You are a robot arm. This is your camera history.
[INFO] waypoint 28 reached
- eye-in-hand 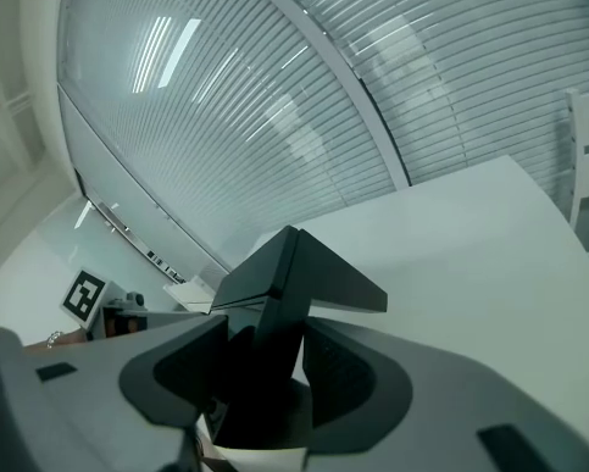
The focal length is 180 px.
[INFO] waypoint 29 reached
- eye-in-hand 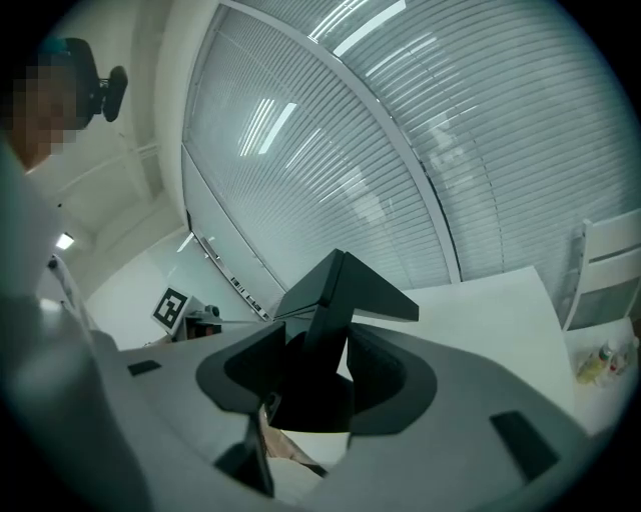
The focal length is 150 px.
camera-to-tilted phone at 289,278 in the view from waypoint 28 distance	10.2 centimeters
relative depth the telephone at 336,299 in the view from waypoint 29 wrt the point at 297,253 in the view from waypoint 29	-70.7 centimeters
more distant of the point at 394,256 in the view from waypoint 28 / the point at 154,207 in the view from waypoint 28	the point at 154,207 in the view from waypoint 28
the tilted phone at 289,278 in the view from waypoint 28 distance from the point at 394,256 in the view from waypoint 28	27.3 centimeters
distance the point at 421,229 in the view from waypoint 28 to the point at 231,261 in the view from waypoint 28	93.5 centimeters
